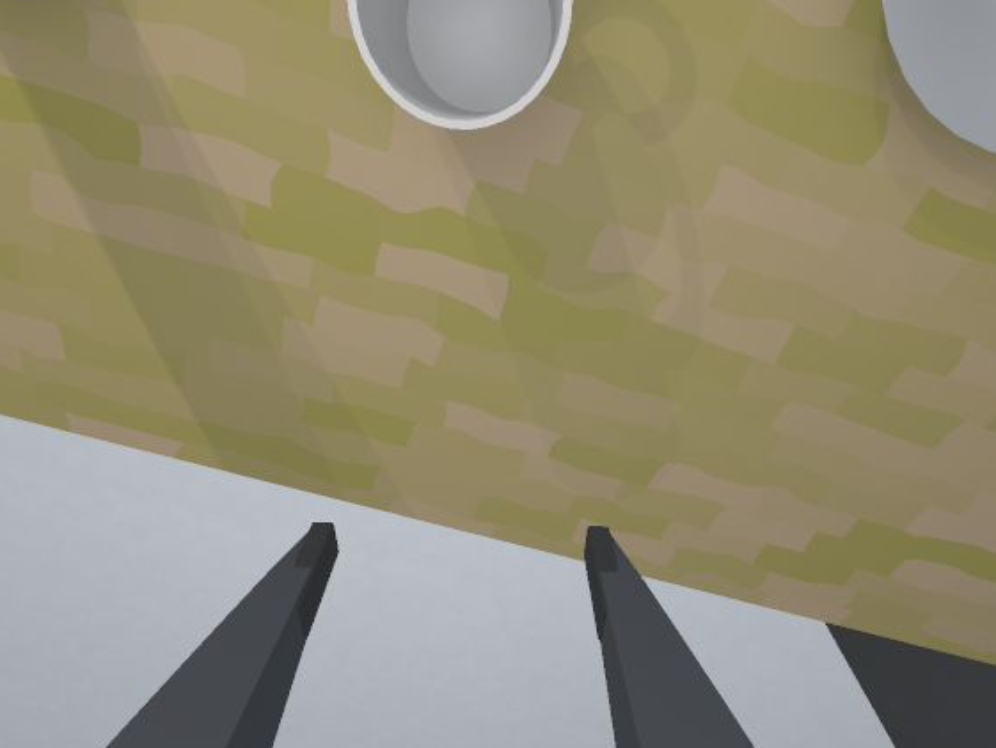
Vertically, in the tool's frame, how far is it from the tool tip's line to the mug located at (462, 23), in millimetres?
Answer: Shift 135 millimetres up to line up.
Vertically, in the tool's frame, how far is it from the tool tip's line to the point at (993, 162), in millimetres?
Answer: Shift 74 millimetres up to line up.
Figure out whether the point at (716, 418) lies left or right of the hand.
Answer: For the point at (716, 418), it's right.
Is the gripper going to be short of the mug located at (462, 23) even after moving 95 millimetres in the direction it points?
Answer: Yes.
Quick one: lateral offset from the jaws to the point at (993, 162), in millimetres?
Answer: My estimate is 266 millimetres right.
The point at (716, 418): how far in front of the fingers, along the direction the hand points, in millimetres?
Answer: Approximately 190 millimetres.
